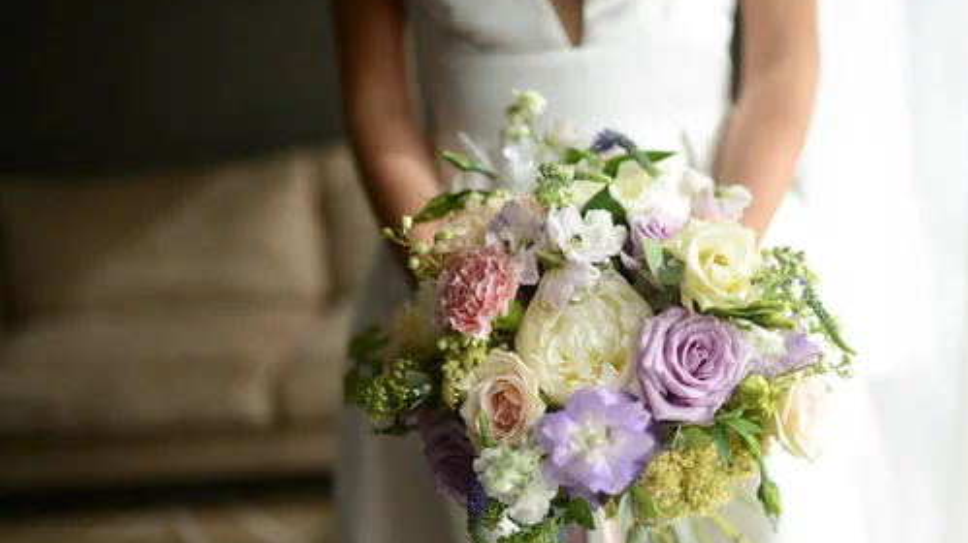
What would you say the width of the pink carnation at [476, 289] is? 6.0 centimeters
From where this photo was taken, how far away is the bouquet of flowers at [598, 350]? 102.2 centimeters
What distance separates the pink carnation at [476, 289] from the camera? 101.5 centimeters
